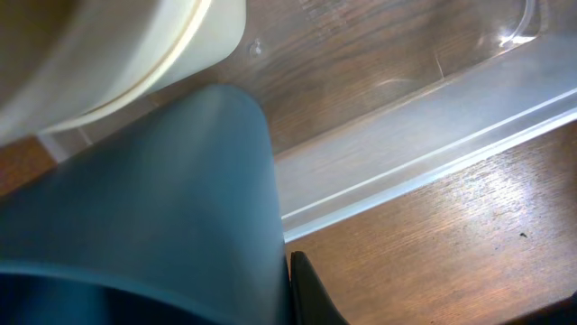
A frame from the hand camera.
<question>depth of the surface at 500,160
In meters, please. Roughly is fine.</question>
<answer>0.25 meters.</answer>
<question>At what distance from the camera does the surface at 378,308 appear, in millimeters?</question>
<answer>294 millimeters.</answer>
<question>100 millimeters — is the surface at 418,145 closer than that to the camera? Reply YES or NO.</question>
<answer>NO.</answer>
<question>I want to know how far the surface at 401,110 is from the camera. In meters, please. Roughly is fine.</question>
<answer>0.23 meters.</answer>
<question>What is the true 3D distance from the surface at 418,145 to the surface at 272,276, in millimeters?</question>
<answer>207 millimeters.</answer>
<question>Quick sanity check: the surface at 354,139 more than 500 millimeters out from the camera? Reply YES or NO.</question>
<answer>NO.</answer>
